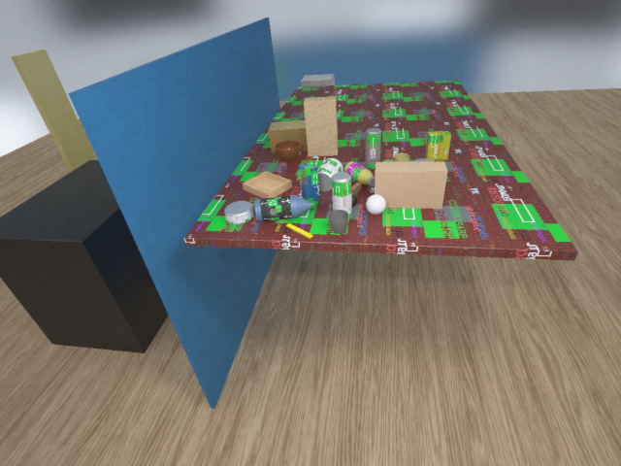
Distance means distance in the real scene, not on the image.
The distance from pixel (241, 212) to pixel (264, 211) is 3.1 inches.
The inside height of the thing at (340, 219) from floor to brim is 1.8 inches.
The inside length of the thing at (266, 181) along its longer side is 4.8 inches.
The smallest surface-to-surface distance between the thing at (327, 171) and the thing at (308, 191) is 0.5 inches.
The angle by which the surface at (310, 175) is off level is 89°.
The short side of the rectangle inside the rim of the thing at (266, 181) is 4.0 inches.
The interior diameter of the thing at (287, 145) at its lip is 3.7 inches.
